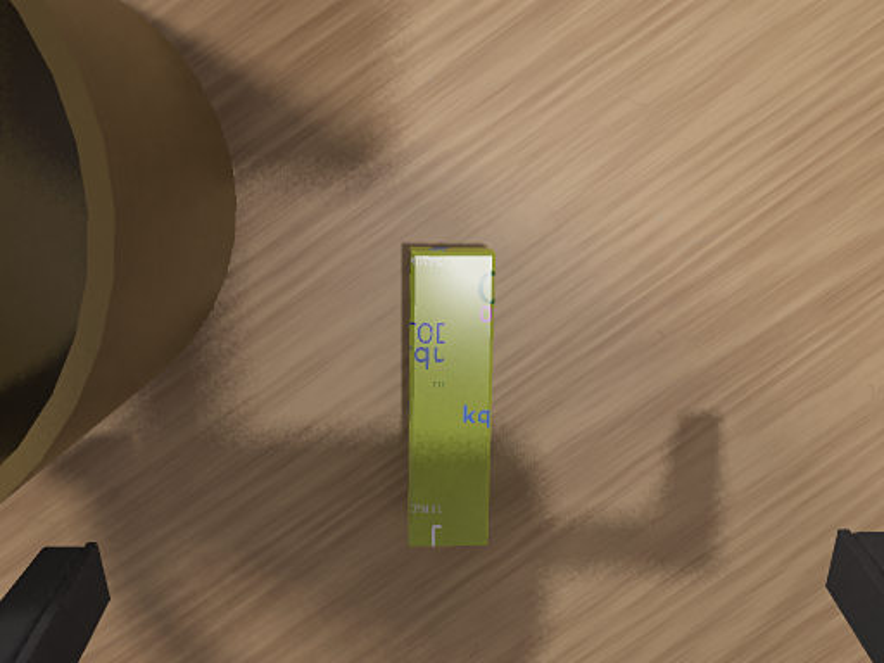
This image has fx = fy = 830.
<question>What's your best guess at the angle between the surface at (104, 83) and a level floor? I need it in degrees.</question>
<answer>90</answer>
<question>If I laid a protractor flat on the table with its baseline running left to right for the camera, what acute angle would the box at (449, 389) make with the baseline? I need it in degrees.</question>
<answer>89</answer>
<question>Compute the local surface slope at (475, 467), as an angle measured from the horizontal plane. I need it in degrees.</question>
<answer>0</answer>
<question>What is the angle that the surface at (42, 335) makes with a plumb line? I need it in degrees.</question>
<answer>90</answer>
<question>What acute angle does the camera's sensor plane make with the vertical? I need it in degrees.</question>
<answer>79</answer>
